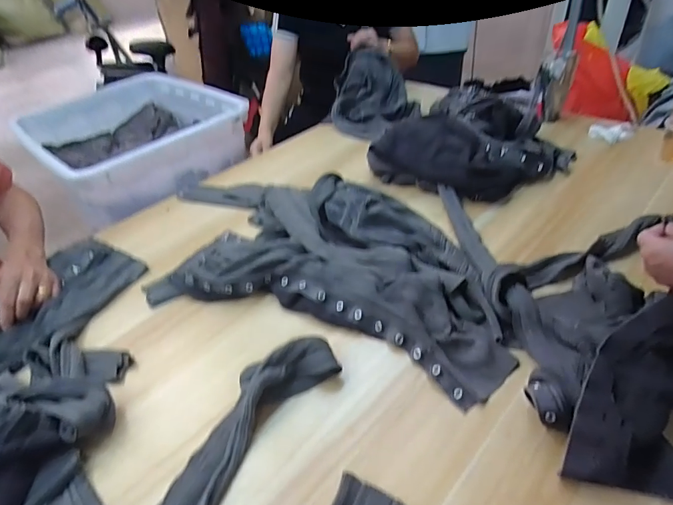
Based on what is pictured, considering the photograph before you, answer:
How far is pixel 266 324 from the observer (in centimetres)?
59.6

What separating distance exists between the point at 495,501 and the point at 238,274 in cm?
45.2

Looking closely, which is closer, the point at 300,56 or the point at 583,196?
the point at 583,196

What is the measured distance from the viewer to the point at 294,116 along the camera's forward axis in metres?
1.504

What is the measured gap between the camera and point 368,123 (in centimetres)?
107.1

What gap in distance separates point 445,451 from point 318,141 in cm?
82.6

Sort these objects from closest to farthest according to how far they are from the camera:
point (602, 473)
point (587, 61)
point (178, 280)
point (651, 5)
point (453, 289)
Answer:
point (602, 473), point (453, 289), point (178, 280), point (587, 61), point (651, 5)

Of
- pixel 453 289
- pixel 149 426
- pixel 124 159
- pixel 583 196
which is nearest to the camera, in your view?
pixel 149 426

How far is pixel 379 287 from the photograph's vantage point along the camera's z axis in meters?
0.594

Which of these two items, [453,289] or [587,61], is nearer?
[453,289]

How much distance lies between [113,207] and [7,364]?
99.1cm

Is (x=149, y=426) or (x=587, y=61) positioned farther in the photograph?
(x=587, y=61)

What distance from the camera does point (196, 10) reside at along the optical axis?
79.55 inches

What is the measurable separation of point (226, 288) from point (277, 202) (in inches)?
8.22

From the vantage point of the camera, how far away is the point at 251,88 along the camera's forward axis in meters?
2.430

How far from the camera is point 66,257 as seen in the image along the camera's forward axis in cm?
77.3

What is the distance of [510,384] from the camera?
1.586 feet

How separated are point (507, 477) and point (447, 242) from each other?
337 mm

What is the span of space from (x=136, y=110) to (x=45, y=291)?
5.730 feet

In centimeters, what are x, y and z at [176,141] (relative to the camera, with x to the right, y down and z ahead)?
(-59.4, -41.3, 148.9)

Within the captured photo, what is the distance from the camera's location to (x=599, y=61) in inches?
41.50

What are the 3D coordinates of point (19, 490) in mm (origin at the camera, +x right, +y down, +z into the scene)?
(-338, 253, 427)

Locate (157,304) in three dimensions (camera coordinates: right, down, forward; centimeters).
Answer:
(-29.2, 8.5, 65.5)
